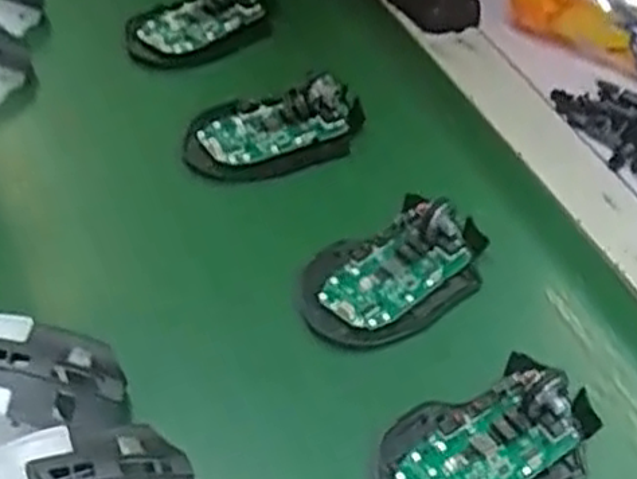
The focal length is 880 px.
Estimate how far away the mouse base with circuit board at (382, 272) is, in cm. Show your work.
Edge pixels: (308, 328), (475, 223)
Physical span: about 10.8 cm
Span in pixels = sqrt((475 - 308)^2 + (328 - 223)^2) = 197 px
Depth = focal length * physical span / span in pixels = 880 * 10.8 / 197 = 48.2 cm
